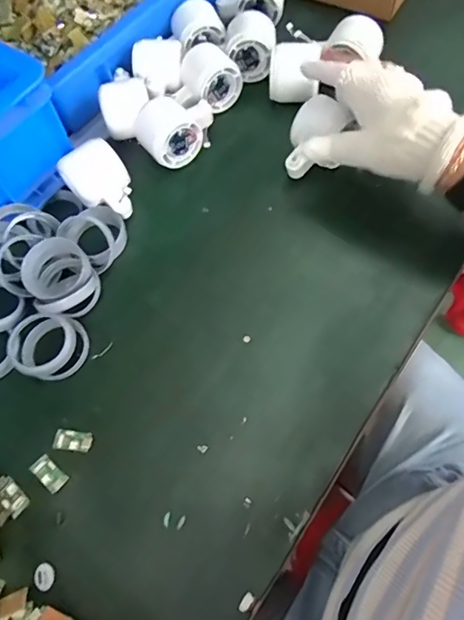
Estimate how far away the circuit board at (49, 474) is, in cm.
36.2
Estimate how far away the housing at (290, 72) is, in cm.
50.3
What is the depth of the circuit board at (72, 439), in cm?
37.4
